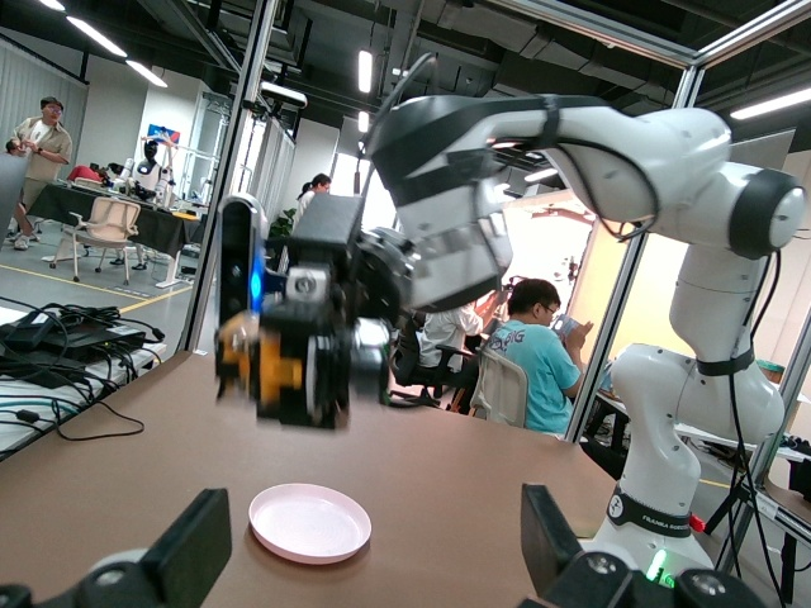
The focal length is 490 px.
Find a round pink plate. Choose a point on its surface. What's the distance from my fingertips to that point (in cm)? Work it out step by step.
Where the fingertips would meet: at (378, 495), depth ≈ 16.4 cm
Round pink plate: at (311, 525), depth ≈ 72.6 cm
Forward = object depth - fingertip depth = 72.6 - 16.4 = 56.2 cm
Right of the fingertips ≈ -13.6 cm
Down from the fingertips ≈ 25.8 cm
Straight-line distance = √(forward² + right² + down²) = √(56.2² + (-13.6)² + 25.8²) = 63.3 cm
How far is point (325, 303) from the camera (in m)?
0.290
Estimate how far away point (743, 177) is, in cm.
53.5
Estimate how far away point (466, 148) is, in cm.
40.8
